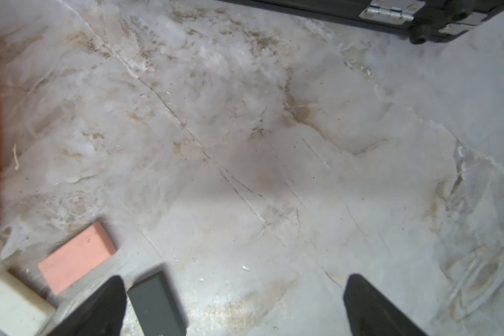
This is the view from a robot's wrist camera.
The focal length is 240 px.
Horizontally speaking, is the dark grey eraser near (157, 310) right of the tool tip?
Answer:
No
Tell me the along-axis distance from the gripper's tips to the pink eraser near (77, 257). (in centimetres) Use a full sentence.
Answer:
The forward distance from the fingertips along the gripper's pointing direction to the pink eraser near (77, 257) is 5.5 cm.
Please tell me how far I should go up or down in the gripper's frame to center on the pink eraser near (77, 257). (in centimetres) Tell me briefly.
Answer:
It's 4.7 cm down in the gripper's frame.
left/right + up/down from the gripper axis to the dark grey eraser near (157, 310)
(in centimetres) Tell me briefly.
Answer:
The gripper should go 5.5 cm left and 7.7 cm down.
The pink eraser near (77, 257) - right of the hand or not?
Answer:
No
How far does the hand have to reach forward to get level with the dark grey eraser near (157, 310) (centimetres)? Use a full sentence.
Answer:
The approach-axis offset between the TCP and the dark grey eraser near (157, 310) is 3.9 cm.
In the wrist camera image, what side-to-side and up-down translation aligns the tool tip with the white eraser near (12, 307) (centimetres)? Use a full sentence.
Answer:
Relative to where the gripper currently aims, the white eraser near (12, 307) lies 15.1 cm left and 7.1 cm down.
